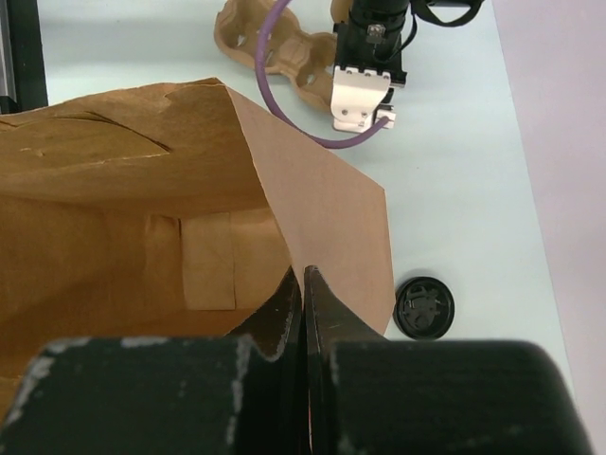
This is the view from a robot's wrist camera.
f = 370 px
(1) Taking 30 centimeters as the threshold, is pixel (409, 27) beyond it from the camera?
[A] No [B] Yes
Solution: B
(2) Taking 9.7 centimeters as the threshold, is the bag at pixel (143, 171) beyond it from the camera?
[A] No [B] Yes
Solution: B
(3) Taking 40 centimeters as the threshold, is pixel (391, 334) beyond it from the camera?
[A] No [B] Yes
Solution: B
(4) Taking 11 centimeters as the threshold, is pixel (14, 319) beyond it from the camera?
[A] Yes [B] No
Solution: A
